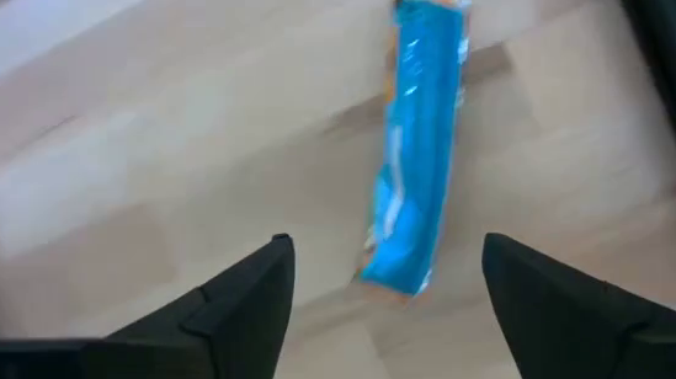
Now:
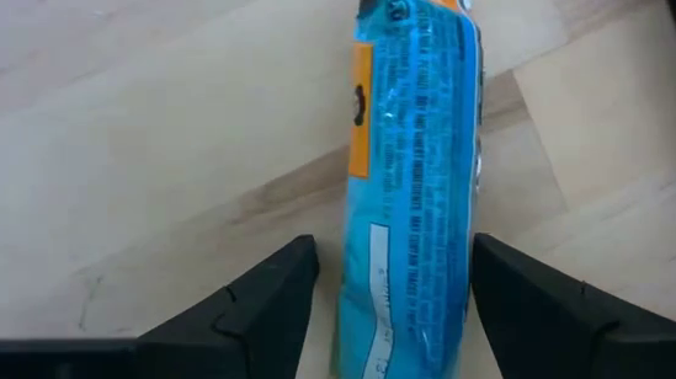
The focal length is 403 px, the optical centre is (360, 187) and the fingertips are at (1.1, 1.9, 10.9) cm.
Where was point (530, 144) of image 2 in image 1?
[516, 90]
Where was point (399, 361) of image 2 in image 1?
[406, 208]
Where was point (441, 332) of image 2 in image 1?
[431, 192]
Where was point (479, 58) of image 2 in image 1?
[465, 35]
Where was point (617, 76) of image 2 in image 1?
[579, 44]
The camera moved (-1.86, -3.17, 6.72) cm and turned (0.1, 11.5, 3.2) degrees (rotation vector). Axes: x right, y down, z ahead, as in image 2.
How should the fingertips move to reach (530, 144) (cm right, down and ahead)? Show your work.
Same point in image 1: (516, 90)
Lens distortion: small
With the camera's turn undone = (516, 90) rotated by (-0.1, -11.5, -3.2) degrees = (423, 90)
Shift in x = 423 - 530 = -107 px
Pixels from centre = 423 - 360 = 63 px
Depth = (focal length × move right - pixels from centre × move ahead) / shift = (403 × (-1.86) - 63 × 6.72) / (-107) = (-749.58 - 423.36) / (-107) = -1172.94 / (-107) = 11.0 cm
Right of the camera = (x - centre x) × depth / focal length = (530 - 360) × 11.0 / 403 = 4.6 cm
Down from the camera = (y - centre y) × depth / focal length = (144 - 187) × 11.0 / 403 = -1.2 cm
From the fingertips = (right, down, depth) - fingertips = (4.6, -1.2, 11.0) - (1.1, 1.9, 10.9) = (3.5, -3.1, 0.1) cm
Would the fingertips close on that exact spot? no
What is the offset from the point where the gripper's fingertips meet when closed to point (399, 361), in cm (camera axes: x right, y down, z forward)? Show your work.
Same point in image 1: (406, 208)
Lens distortion: small
With the camera's turn undone = (406, 208) rotated by (-0.1, -11.5, -3.2) degrees = (326, 208)
Shift in y = 208 - 361 = -153 px
Pixels from centre = 208 - 187 = 21 px
Depth = (focal length × move down - pixels from centre × move ahead) / shift = (403 × (-3.17) - 21 × 6.72) / (-153) = (-1277.51 - 141.12) / (-153) = -1418.63 / (-153) = 9.3 cm
Right of the camera = (x - centre x) × depth / focal length = (399 - 360) × 9.3 / 403 = 0.9 cm
Down from the camera = (y - centre y) × depth / focal length = (361 - 187) × 9.3 / 403 = 4.0 cm
From the fingertips = (right, down, depth) - fingertips = (0.9, 4.0, 9.3) - (1.1, 1.9, 10.9) = (-0.2, 2.1, -1.6) cm
Would the fingertips close on that exact spot? maybe
